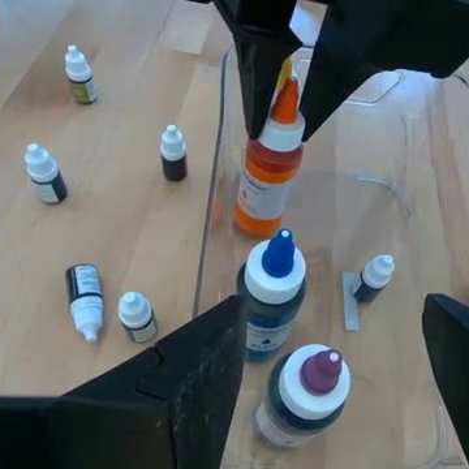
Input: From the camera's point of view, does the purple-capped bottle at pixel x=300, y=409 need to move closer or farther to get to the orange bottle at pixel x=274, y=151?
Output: Farther.
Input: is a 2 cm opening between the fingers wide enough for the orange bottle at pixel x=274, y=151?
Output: No.
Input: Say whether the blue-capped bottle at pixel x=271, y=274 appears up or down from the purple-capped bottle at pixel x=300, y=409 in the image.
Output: Up.
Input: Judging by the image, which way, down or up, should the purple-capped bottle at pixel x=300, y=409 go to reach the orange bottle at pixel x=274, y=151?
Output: Up.
